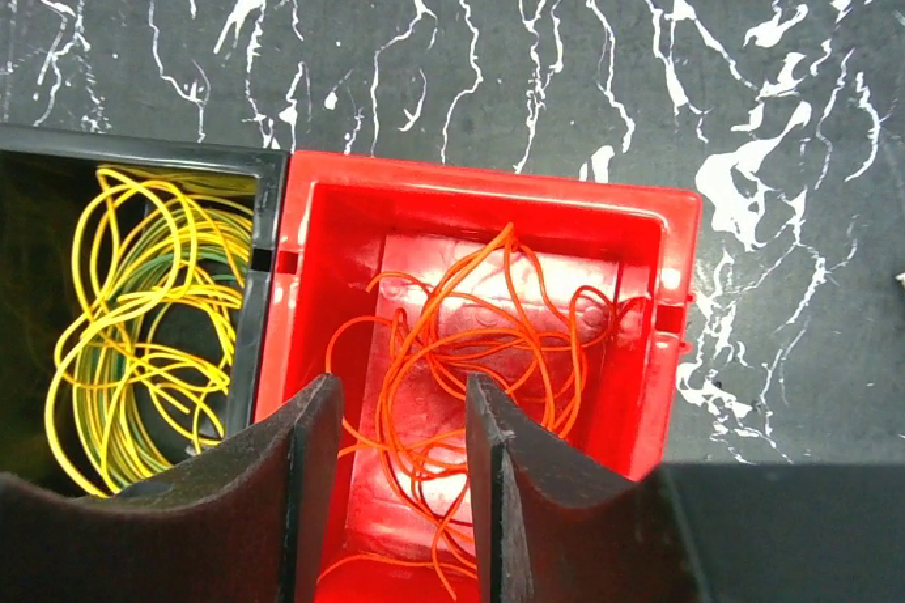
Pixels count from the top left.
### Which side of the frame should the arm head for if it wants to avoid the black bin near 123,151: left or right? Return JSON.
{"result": "right"}

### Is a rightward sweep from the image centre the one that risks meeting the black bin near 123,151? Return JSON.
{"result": "no"}

